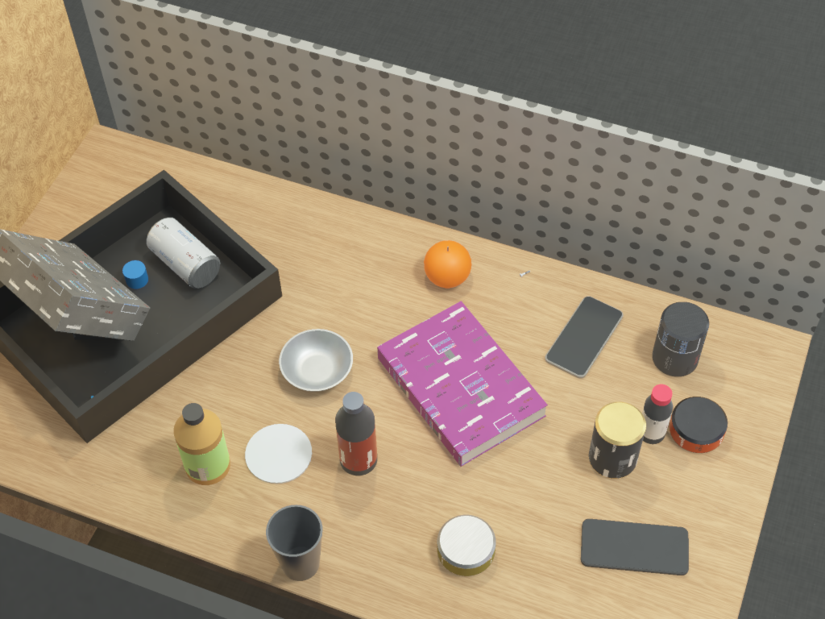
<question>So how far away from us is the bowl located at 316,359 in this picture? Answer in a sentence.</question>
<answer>Its depth is about 2.14 m.</answer>
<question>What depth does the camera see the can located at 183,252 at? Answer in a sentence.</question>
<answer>The depth is 2.19 m.</answer>
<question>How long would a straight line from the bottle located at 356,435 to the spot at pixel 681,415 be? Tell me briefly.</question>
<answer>0.51 m or so.</answer>
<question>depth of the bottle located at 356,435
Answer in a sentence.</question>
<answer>The bottle located at 356,435 sits about 1.93 m away.</answer>
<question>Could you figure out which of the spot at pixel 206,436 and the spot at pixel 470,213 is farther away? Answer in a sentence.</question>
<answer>The spot at pixel 470,213 is farther.</answer>
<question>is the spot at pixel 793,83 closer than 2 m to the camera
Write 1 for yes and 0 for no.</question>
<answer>0</answer>
